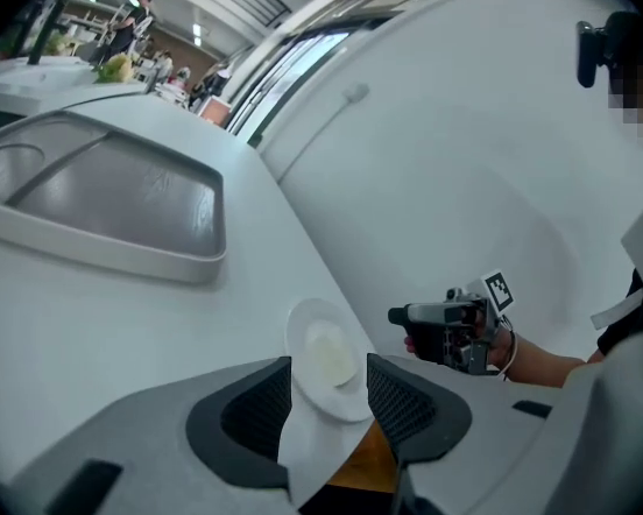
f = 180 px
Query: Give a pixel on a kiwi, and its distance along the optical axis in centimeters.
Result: no kiwi in view
Query: checking depth order, the spot at (419, 276) or the plate seen at (325, 373) nearer the camera?
Result: the plate seen at (325, 373)
